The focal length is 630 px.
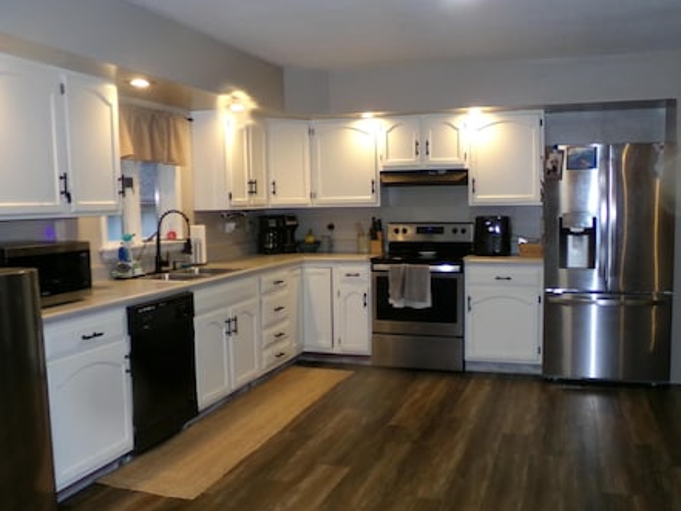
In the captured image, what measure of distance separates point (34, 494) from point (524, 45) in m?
3.75

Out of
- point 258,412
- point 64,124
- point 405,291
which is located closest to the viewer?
point 64,124

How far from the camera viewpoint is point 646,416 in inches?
151

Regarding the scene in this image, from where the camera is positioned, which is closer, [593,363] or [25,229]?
[25,229]

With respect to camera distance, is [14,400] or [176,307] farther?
[176,307]

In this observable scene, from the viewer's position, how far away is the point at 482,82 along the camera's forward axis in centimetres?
471

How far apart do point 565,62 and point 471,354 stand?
2298 mm

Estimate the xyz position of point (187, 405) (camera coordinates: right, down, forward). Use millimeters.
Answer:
(-898, 886, 3764)

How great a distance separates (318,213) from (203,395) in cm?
243

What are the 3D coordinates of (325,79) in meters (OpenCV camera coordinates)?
(-0.12, -1.41, 5.10)

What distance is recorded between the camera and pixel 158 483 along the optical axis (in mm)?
3114

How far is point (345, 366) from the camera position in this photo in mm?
5200

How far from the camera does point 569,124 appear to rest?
16.8 ft

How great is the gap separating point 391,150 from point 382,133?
0.16 metres

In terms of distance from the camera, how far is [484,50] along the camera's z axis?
4.30m

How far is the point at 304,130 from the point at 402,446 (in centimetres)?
292

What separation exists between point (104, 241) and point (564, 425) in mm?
3071

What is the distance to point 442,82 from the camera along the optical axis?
15.8ft

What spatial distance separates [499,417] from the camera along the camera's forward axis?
389 cm

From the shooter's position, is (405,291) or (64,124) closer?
(64,124)

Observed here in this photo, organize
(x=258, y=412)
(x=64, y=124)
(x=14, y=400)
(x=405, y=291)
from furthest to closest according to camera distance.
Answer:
(x=405, y=291) → (x=258, y=412) → (x=64, y=124) → (x=14, y=400)

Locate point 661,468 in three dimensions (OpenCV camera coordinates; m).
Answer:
(1.63, 1.08, 3.07)

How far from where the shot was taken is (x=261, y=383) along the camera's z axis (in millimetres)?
4758
